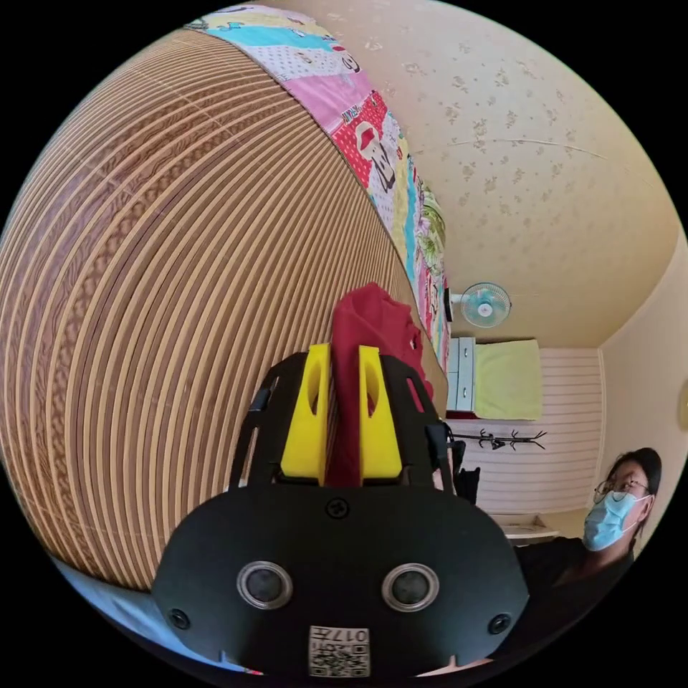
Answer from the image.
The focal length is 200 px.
1. What's the depth of point column 207, row 228 in this frame? Use m.
0.079 meters
2. Check if point column 177, row 428 is closer to camera than point column 434, row 192. Return a boolean.
true
3. please estimate depth for point column 276, row 216
Use m.
0.116 meters
4. What depth would a depth sensor at the camera report for point column 521, row 374? Use m.
1.671 meters
5. So how far away from us is point column 514, row 316 in this picture? Use m.
1.457 meters
